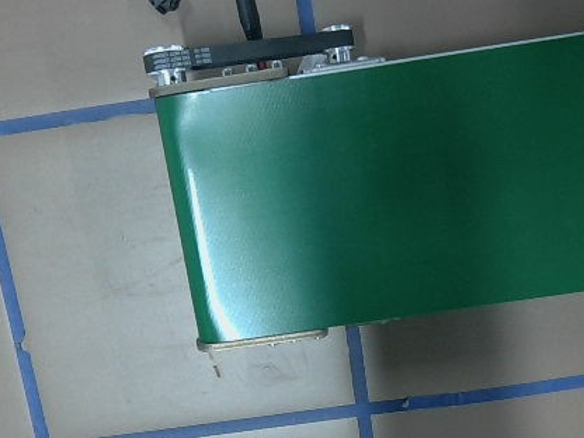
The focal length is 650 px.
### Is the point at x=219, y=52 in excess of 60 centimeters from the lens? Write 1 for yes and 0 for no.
0

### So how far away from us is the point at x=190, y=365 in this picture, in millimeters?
Roughly 477 millimeters

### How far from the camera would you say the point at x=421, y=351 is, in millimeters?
Roughly 466 millimeters

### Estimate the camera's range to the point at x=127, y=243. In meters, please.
Roughly 0.465 meters

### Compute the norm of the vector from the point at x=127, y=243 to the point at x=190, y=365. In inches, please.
Roughly 3.9 inches

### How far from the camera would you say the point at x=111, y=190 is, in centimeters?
Roughly 46.0 centimeters

